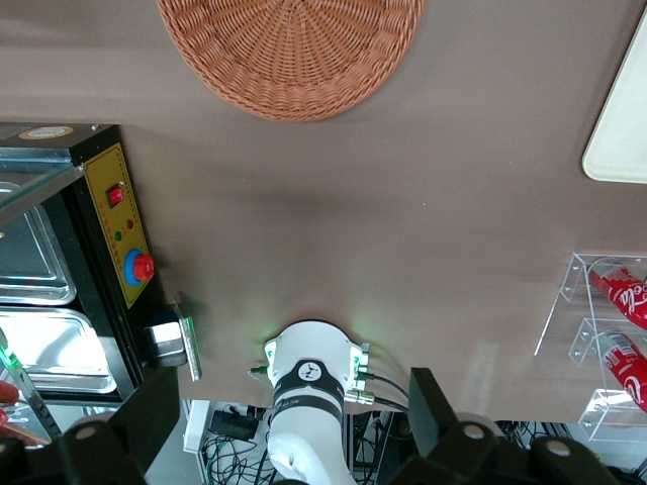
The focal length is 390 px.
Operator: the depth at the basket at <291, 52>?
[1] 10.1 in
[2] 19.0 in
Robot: 2
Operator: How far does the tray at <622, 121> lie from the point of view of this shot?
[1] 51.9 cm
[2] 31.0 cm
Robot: 1
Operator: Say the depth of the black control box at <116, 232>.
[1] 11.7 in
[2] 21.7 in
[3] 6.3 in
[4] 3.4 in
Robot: 2
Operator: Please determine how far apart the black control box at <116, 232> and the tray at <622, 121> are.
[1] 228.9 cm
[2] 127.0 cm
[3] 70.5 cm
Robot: 3
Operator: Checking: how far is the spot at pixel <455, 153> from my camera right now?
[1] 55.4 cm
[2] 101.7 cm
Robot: 1
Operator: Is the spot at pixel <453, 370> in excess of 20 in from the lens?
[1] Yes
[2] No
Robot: 1
